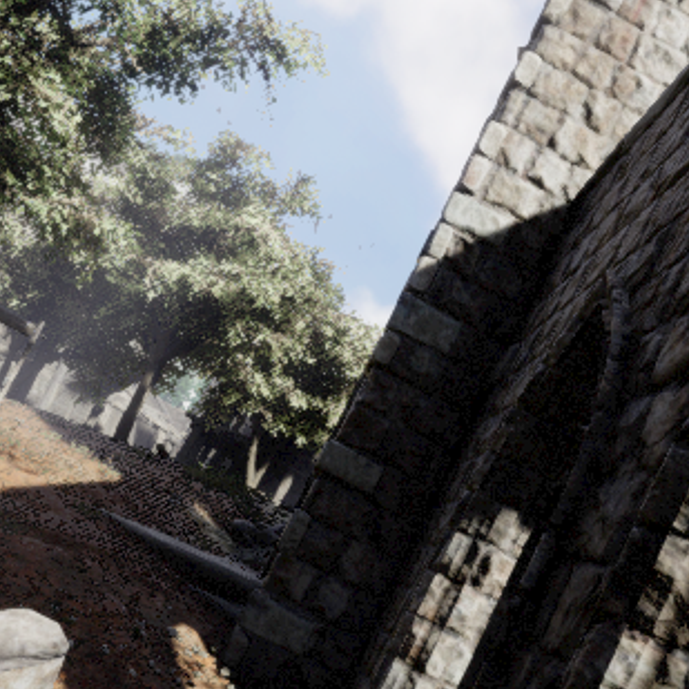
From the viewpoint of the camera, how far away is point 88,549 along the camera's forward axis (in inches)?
284

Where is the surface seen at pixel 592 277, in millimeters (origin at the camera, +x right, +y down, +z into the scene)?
(1793, -432, 5390)

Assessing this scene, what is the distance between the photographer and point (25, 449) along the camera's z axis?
8952mm

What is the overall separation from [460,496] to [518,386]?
3.28 ft

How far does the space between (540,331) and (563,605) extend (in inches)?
142

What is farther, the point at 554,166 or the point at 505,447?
the point at 554,166

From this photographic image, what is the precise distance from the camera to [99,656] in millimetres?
5137

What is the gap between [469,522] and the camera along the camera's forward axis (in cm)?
504

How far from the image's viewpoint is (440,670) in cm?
464

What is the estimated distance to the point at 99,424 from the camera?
41.2m

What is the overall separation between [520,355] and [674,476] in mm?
4042

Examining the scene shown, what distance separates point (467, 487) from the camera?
5269mm

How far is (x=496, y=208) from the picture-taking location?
7.84m

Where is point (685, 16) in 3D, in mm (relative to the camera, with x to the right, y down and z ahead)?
(3657, -3379, 8570)

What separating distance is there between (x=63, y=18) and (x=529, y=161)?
5.06m

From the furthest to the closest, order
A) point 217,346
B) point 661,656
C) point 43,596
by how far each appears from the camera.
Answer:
point 217,346
point 43,596
point 661,656

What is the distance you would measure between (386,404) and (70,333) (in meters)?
16.1

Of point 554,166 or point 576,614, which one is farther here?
point 554,166

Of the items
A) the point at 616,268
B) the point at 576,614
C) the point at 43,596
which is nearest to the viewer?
the point at 576,614

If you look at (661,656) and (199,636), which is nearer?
(661,656)

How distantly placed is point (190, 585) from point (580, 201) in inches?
235

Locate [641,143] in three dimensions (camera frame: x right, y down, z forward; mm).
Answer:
(2380, -1531, 6202)

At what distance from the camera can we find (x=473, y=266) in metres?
7.66
